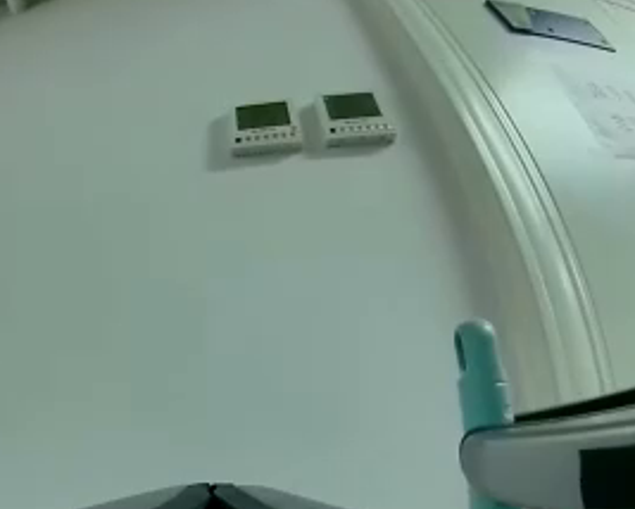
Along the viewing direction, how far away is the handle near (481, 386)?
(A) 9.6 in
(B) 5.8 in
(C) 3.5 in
B

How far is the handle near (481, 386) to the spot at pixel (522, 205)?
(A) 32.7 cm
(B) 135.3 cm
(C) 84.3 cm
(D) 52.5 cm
A

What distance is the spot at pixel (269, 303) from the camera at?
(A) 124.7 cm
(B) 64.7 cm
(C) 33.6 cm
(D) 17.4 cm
C

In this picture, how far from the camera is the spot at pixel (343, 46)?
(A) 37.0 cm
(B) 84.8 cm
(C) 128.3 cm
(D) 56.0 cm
D

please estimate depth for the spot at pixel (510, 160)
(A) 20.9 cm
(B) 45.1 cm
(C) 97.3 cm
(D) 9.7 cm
B

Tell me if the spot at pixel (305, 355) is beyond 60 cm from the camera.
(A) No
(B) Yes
A

